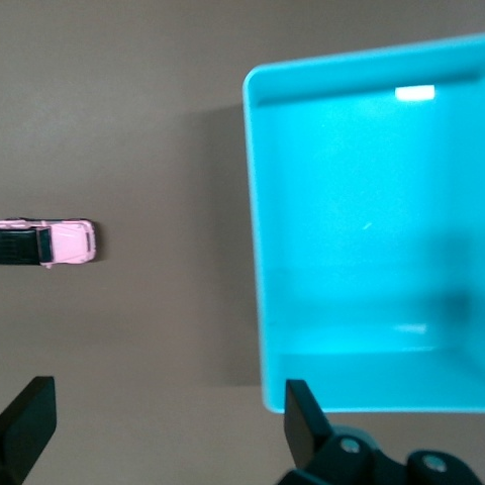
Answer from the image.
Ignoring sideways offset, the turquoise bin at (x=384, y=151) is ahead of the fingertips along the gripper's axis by 24.0 cm.
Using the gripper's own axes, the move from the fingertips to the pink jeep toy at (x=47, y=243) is 13.8 cm left, 3.4 cm up and 23.2 cm forward.
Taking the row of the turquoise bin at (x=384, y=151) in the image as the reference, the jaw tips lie below it.
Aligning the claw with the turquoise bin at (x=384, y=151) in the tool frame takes 19.9 cm right and 12.6 cm up.
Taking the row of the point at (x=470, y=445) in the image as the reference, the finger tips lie above it.
